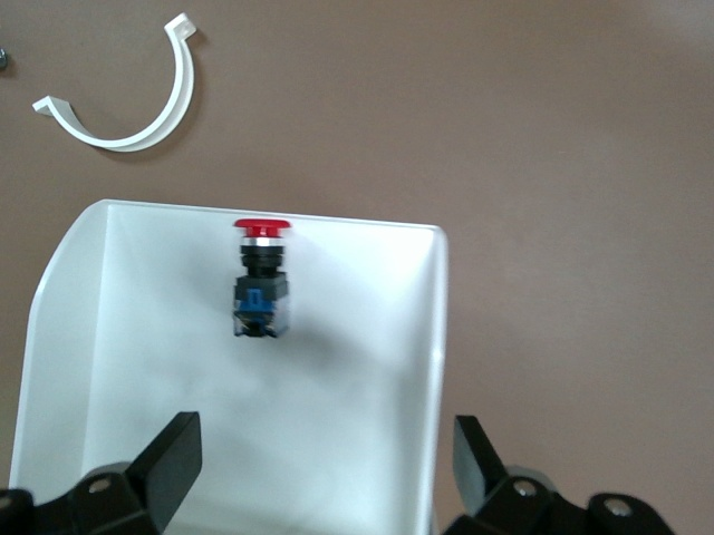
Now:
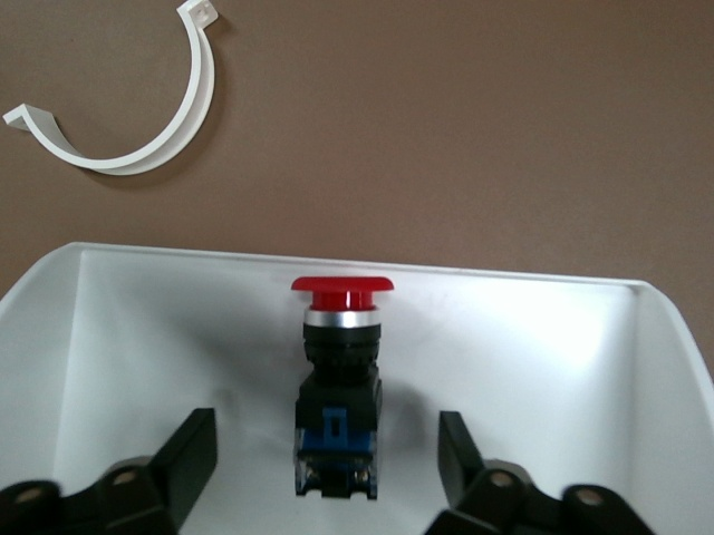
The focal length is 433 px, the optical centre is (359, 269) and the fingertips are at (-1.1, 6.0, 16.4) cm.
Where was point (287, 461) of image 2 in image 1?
[230, 318]
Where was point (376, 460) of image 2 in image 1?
[277, 317]
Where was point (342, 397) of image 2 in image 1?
[258, 283]
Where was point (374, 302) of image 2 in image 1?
[280, 234]
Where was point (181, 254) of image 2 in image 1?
[172, 208]
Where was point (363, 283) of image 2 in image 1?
[273, 222]
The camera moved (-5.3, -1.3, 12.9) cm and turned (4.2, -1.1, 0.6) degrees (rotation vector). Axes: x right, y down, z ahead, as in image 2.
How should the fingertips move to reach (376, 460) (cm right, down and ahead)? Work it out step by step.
Same point in image 1: (277, 317)
Lens distortion: small
With the camera's turn undone = (277, 317) rotated by (-4.2, 1.1, -0.6) degrees = (285, 350)
Shift in y = 350 - 460 = -110 px
Pixels from centre = 350 - 269 = 81 px
Depth = (focal length · move down - pixels from centre · move ahead) / shift = (433 · (-1.3) - 81 · 12.9) / (-110) = (-562.9 - 1044.9) / (-110) = -1607.8 / (-110) = 14.6 cm
Right of the camera = (x - centre x) · depth / focal length = (376 - 359) · 14.6 / 433 = 0.6 cm
Down from the camera = (y - centre y) · depth / focal length = (460 - 269) · 14.6 / 433 = 6.4 cm
From the fingertips = (right, down, depth) - fingertips = (0.6, 6.4, 14.6) - (-1.1, 6.0, 16.4) = (1.7, 0.4, -1.8) cm
Between the fingers? yes
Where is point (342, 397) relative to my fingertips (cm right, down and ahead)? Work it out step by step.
Same point in image 1: (258, 283)
Lens distortion: small
With the camera's turn undone = (258, 283) rotated by (-4.2, 1.1, -0.6) degrees = (267, 316)
Shift in y = 316 - 397 = -81 px
Pixels from centre = 316 - 269 = 47 px
Depth = (focal length · move down - pixels from centre · move ahead) / shift = (433 · (-1.3) - 47 · 12.9) / (-81) = (-562.9 - 606.3) / (-81) = -1169.2 / (-81) = 14.4 cm
Right of the camera = (x - centre x) · depth / focal length = (342 - 359) · 14.4 / 433 = -0.6 cm
Down from the camera = (y - centre y) · depth / focal length = (397 - 269) · 14.4 / 433 = 4.3 cm
From the fingertips = (right, down, depth) - fingertips = (-0.6, 4.3, 14.4) - (-1.1, 6.0, 16.4) = (0.5, -1.7, -2.0) cm
Between the fingers? no
